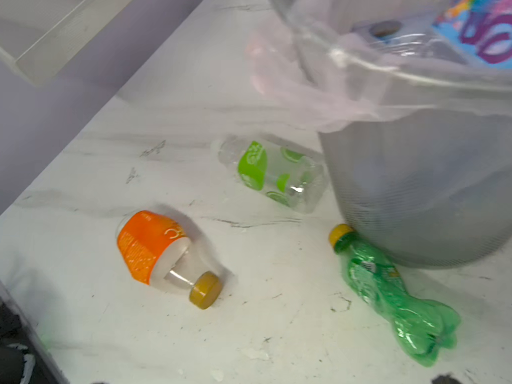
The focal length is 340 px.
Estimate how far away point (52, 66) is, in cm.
46.6
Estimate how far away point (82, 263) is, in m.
0.492
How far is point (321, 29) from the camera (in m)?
0.158
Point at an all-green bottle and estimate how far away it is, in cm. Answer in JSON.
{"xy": [425, 321], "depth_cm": 28.1}
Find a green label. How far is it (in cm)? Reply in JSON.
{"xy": [252, 168], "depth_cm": 41.7}
